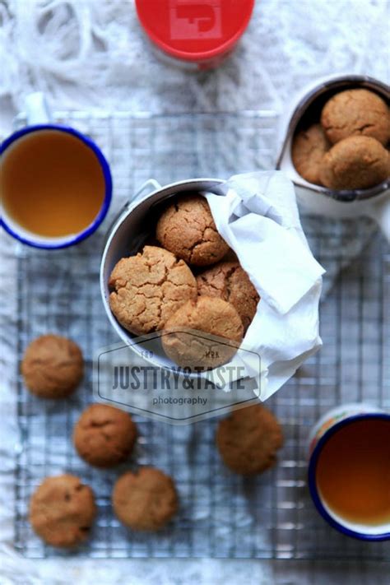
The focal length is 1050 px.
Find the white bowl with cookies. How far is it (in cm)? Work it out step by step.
Position in the image: (215, 280)
Endpoints: (122, 211), (314, 351)
Apparent size = √((314 - 122)² + (351 - 211)²) = 238 px
Real size ≈ 13.3 cm
Distance from the camera = focal length × real size / apparent size = 1050 × 13.3 / 238 = 58.7 cm
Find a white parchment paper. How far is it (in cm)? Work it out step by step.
Position in the image: (272, 273)
Endpoints: (256, 173), (287, 378)
Apparent size = √((287 - 256)² + (378 - 173)²) = 207 px
Real size ≈ 11.6 cm
Distance from the camera = focal length × real size / apparent size = 1050 × 11.6 / 207 = 58.8 cm
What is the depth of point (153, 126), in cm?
72.3
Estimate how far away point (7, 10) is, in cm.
73.2
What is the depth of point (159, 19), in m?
0.687
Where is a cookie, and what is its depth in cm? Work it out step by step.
Position in the image: (150, 289)
Endpoints: (117, 318), (182, 260)
Apparent size = √((182 - 117)² + (318 - 260)²) = 87 px
Real size ≈ 4.9 cm
Distance from the camera = focal length × real size / apparent size = 1050 × 4.9 / 87 = 59.1 cm
